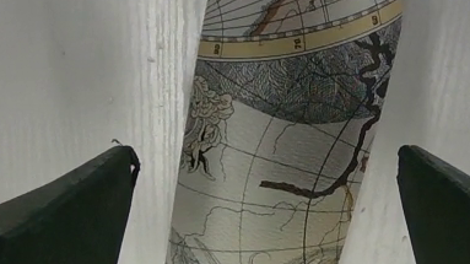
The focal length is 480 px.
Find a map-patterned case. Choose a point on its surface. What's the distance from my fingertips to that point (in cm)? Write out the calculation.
Where the fingertips would meet: at (265, 155), depth ≈ 14.9 cm
Map-patterned case: at (302, 22), depth ≈ 13.5 cm
Forward = object depth − fingertip depth = 13.5 − 14.9 = -1.4 cm
Right of the fingertips ≈ 1.1 cm
Down from the fingertips ≈ -3.9 cm
Straight-line distance = √(forward² + right² + down²) = √((-1.4)² + 1.1² + (-3.9)²) = 4.3 cm
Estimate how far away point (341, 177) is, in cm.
15.0
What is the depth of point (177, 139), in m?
0.186
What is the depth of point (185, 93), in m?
0.181
